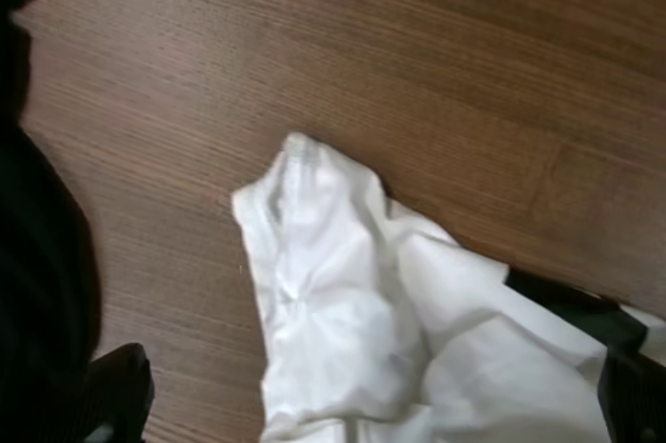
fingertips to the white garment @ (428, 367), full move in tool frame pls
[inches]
right: 1.1 in, down: 4.7 in, forward: 4.6 in
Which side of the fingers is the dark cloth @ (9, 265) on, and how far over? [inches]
left: 7.3 in
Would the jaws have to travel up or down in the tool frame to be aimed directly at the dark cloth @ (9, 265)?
down
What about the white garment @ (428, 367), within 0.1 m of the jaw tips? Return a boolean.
false
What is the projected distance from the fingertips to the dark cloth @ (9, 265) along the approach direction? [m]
0.122 m
